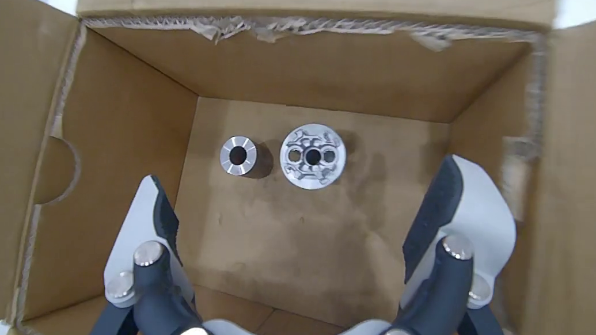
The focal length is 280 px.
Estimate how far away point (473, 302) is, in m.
0.076
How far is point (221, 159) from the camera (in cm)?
27.1
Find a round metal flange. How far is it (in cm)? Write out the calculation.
Position in the image: (311, 153)
Opposite edges: (282, 171), (342, 141)
Span in the image = sqrt((342 - 282)^2 + (171 - 141)^2) = 67 px
True span: about 6.0 cm
Depth = focal length * true span / span in the image = 280 * 6.0 / 67 = 25.1 cm
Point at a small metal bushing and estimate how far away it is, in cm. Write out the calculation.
Position in the image: (245, 157)
Opposite edges: (243, 176), (248, 138)
Span in the image = sqrt((248 - 243)^2 + (176 - 138)^2) = 38 px
True span: about 3.6 cm
Depth = focal length * true span / span in the image = 280 * 3.6 / 38 = 26.5 cm
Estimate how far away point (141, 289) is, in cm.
7.2
